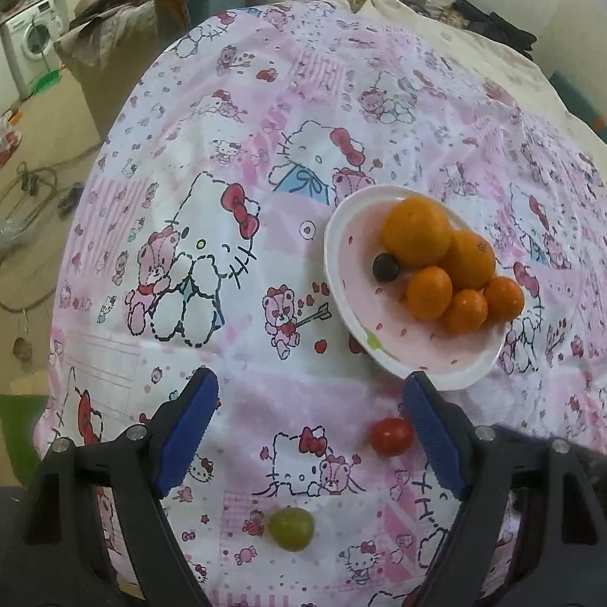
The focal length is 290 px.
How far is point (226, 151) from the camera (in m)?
0.232
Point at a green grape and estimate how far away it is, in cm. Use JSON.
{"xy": [292, 528], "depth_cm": 13.7}
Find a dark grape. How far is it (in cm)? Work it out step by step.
Location: (386, 267)
Opposite edges: (382, 253), (390, 282)
Size in pixels = sqrt((390 - 382)^2 + (282 - 253)^2) = 30 px
Physical size ≈ 2.5 cm
Depth = focal length * physical size / size in pixels = 290 * 2.5 / 30 = 24.2 cm
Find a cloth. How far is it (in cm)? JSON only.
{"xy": [214, 136], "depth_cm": 23.6}
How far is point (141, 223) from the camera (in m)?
0.211
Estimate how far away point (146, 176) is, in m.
0.234
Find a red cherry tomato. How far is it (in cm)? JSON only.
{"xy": [392, 436], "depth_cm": 18.1}
